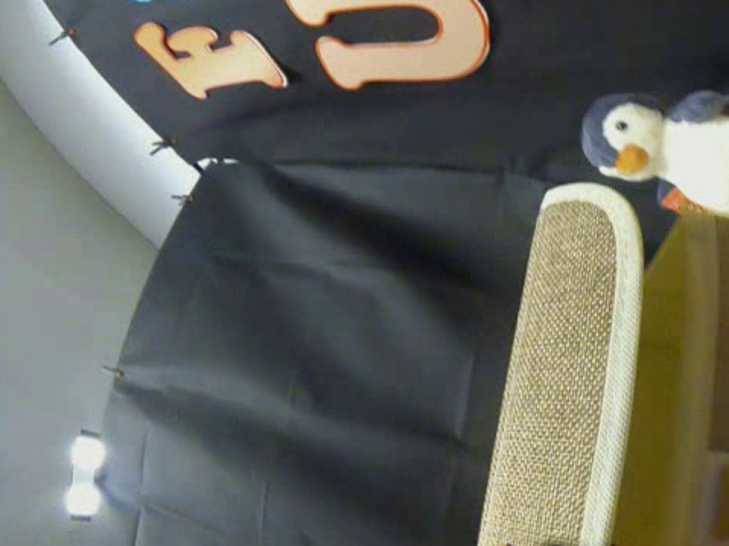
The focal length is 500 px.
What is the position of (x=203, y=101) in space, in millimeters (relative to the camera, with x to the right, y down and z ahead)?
(-456, -502, 1185)

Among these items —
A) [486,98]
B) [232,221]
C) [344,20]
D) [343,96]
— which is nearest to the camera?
[344,20]

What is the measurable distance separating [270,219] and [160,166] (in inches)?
30.97

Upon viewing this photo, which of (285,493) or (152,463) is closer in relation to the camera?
(285,493)

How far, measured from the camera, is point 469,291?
3.339ft

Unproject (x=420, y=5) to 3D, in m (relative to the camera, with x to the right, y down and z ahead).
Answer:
(0.037, -0.469, 0.668)

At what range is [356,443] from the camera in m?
0.929

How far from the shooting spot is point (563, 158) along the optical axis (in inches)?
37.06

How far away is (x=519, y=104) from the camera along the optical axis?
0.848 metres

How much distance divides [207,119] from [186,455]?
0.956m

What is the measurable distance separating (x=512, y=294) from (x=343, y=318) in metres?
0.366

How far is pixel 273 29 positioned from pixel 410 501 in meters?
1.026

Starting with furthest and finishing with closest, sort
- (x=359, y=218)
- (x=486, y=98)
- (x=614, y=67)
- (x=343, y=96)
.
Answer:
(x=359, y=218) → (x=343, y=96) → (x=486, y=98) → (x=614, y=67)

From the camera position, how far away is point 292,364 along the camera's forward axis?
107.2 centimetres

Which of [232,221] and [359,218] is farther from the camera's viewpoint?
[232,221]

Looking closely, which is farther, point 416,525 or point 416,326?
point 416,326

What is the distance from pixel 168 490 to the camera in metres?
1.027

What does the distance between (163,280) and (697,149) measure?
4.389 feet

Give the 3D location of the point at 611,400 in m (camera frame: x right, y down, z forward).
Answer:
(0.065, 0.039, 0.117)

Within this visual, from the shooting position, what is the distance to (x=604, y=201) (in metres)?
0.147

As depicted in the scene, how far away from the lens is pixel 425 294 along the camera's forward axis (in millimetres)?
1045

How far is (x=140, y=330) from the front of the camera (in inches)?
51.56

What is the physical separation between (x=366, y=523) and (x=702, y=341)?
2.853 ft
